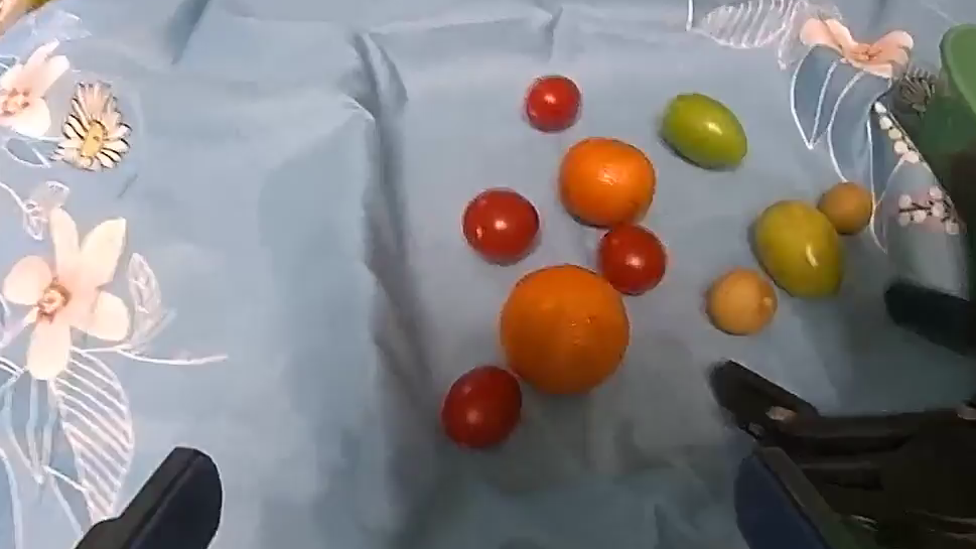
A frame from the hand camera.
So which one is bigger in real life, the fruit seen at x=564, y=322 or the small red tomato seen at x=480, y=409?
the fruit

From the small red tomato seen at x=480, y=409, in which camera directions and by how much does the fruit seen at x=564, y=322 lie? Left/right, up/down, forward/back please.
right by 1.1 in, up by 1.1 in, forward by 0.1 in

